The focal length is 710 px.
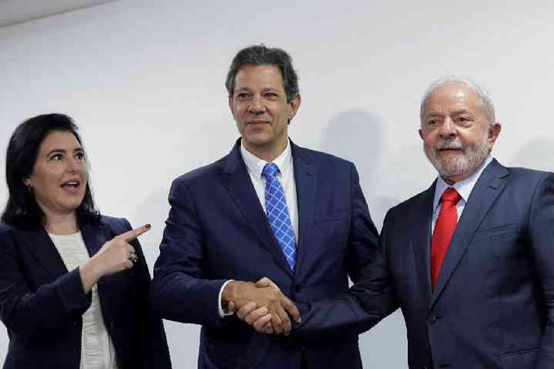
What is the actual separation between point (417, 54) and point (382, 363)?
1.32 meters

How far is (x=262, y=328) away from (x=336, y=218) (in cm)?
45

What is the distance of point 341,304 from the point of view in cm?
226

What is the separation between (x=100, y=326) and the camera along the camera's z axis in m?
2.39

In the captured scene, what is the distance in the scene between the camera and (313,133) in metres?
3.11

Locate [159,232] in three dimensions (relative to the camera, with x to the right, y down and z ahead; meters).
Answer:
(-0.57, 0.24, 3.44)

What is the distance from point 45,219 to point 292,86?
0.99m

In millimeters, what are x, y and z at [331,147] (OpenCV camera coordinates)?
(239, -163, 3076)

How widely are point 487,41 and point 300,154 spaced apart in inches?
37.7

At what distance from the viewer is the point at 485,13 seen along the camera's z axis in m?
2.81

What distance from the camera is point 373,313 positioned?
226cm

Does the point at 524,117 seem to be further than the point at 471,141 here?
Yes

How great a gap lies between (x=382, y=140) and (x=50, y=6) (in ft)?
6.03

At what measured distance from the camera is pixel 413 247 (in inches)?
83.0

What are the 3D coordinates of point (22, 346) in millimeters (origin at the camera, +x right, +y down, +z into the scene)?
(-841, 537, 2328)

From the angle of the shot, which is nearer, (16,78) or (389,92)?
(389,92)

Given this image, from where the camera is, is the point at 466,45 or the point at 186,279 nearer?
the point at 186,279

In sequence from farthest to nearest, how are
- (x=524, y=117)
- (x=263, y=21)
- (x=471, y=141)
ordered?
(x=263, y=21) > (x=524, y=117) > (x=471, y=141)

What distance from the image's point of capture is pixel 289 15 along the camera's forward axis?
3176mm

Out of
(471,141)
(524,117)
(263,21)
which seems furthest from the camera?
(263,21)

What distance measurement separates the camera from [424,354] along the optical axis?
79.4 inches

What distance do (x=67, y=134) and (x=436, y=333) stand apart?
1.45 metres

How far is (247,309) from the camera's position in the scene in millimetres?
2117
